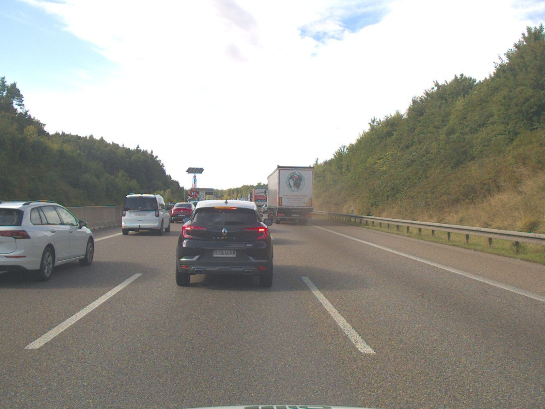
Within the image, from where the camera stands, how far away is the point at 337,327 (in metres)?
6.89

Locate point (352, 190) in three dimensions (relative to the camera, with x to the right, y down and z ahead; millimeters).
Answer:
(10069, -1724, 69271)

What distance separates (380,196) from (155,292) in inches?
1746

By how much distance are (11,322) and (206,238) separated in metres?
3.49

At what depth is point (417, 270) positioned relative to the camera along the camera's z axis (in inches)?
506

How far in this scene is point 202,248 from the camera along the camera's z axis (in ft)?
30.8

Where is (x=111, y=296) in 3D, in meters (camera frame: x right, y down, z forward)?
(-2.62, 1.43, 8.89)

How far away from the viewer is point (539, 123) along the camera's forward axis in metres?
38.5

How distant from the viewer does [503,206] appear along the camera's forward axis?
92.7ft

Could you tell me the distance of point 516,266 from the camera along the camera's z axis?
1427cm

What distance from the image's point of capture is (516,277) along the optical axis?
1202cm

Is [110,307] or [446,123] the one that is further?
[446,123]

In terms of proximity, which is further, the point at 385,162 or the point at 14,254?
the point at 385,162

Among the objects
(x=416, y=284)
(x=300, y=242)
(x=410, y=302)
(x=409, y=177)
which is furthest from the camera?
(x=409, y=177)

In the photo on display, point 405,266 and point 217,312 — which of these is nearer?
point 217,312

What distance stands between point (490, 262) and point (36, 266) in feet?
37.1

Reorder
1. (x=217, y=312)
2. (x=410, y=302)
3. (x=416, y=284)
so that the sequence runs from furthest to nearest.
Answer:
(x=416, y=284), (x=410, y=302), (x=217, y=312)

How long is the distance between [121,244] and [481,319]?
1463 cm

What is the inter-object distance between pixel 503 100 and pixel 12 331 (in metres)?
45.7

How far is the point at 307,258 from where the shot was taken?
15.6m

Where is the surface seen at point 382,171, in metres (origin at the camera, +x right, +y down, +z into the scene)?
(12.46, -3.61, 62.74)

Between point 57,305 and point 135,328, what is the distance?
192 cm

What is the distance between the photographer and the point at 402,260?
1545 cm
